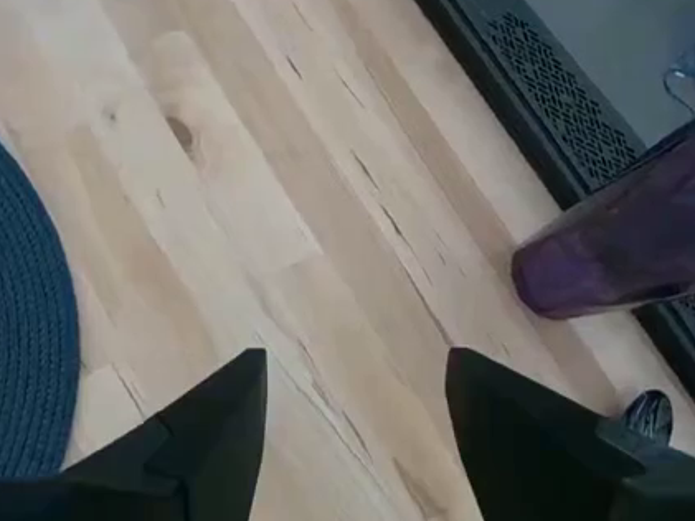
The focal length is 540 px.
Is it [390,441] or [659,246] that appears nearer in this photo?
[659,246]

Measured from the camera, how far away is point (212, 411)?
0.072 m

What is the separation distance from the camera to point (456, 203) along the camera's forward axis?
388 millimetres

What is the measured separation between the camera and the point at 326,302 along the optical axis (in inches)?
13.13

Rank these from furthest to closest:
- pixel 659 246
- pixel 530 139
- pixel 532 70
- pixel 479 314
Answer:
pixel 532 70
pixel 530 139
pixel 479 314
pixel 659 246

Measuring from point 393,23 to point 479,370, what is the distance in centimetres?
38.7

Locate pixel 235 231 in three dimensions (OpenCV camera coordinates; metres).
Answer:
(-0.071, -0.018, 0.329)

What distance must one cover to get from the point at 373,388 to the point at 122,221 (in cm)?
18.1

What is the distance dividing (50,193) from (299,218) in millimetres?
151

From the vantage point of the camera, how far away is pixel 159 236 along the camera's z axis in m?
0.312

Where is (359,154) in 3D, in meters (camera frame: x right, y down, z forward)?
(0.007, -0.074, 0.375)

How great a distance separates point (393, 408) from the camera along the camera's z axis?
32.6 cm

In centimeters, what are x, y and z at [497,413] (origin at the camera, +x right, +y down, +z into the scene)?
(2.3, 2.4, 8.4)

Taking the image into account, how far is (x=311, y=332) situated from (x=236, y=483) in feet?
0.811

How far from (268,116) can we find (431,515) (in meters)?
0.273

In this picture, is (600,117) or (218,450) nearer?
(218,450)

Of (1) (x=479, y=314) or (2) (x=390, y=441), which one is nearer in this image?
(2) (x=390, y=441)

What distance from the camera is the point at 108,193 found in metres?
0.310

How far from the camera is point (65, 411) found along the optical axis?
26.3 cm

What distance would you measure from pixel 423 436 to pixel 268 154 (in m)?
0.205

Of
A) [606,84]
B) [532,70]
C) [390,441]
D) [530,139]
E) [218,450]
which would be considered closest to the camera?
[218,450]

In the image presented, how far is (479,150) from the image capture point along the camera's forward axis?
0.410 meters

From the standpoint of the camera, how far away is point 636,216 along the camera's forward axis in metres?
0.282
